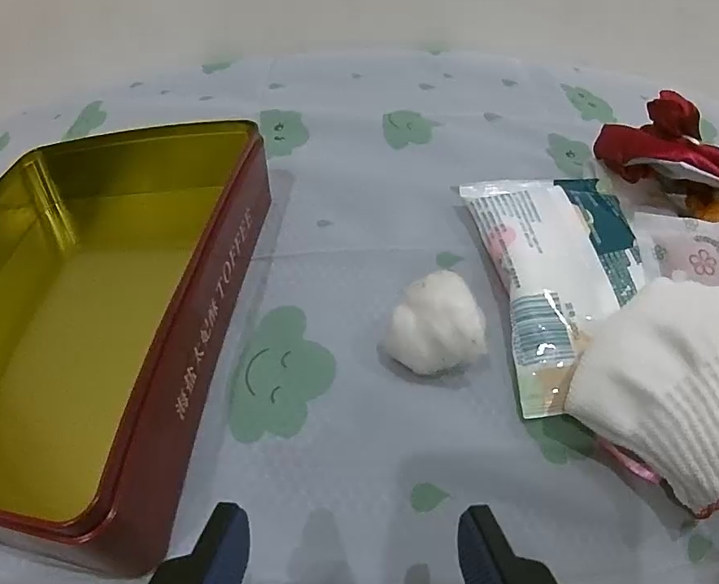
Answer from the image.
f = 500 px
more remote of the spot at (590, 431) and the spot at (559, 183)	The spot at (559, 183).
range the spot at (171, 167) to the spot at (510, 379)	232 mm.
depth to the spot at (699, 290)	167 mm.
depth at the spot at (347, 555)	152 mm.
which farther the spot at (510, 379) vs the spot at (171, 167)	The spot at (171, 167).
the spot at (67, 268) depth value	266 mm.
